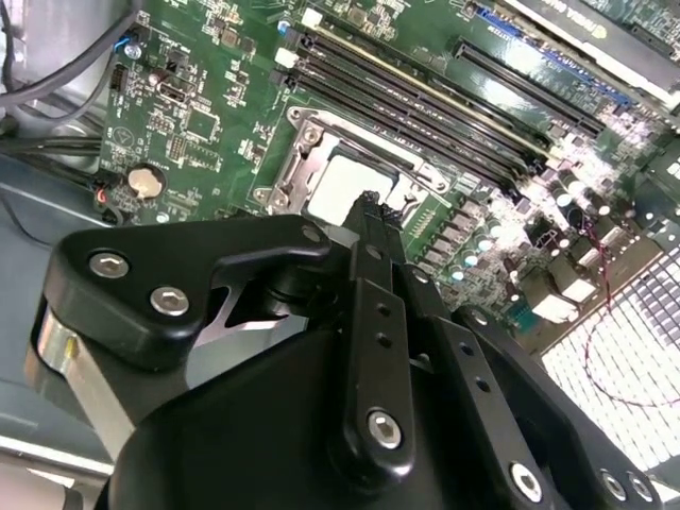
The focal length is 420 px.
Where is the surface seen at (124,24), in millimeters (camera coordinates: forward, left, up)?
(188, 96, 103)

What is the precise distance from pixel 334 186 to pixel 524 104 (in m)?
0.110

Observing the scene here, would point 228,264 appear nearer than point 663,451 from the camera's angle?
Yes

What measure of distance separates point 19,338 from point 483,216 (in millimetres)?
255

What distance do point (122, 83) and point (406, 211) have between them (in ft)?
0.565

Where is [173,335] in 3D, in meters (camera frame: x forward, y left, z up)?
(0.068, 0.027, -0.013)

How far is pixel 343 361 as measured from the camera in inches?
3.00

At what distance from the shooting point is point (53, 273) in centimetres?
7.0

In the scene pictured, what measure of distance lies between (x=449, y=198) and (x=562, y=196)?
6.3 centimetres

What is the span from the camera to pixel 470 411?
0.242 feet

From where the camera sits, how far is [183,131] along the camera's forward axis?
23.8cm

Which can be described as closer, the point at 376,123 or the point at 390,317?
the point at 390,317

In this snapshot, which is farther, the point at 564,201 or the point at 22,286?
the point at 564,201

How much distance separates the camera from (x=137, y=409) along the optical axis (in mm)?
64

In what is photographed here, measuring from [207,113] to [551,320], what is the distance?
245 mm

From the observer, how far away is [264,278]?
0.348 feet

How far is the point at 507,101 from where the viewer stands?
218 mm

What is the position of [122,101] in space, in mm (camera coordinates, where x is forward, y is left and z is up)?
(231, 119, 84)

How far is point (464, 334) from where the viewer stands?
98 millimetres

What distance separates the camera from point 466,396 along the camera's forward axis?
3.03 inches

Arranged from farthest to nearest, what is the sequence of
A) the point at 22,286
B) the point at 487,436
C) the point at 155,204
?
the point at 155,204, the point at 22,286, the point at 487,436

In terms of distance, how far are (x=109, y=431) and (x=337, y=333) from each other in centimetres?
4.5

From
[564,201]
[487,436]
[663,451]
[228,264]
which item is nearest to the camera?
[487,436]
